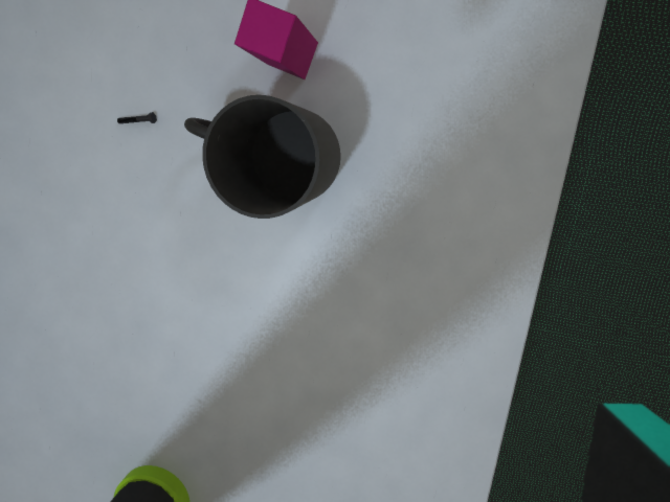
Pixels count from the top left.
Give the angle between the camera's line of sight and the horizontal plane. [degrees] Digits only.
75

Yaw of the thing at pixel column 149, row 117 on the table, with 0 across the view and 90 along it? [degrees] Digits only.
4

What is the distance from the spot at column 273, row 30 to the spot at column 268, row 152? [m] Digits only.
0.126

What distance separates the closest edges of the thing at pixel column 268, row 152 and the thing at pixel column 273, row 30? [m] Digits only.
0.026

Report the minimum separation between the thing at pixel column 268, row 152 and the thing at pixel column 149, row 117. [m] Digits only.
0.075

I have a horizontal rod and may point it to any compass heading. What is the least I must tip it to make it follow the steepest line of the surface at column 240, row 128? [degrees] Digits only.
90

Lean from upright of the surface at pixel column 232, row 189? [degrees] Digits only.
0

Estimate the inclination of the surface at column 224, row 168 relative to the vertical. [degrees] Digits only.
0

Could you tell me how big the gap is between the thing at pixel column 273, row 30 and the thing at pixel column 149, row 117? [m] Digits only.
0.124

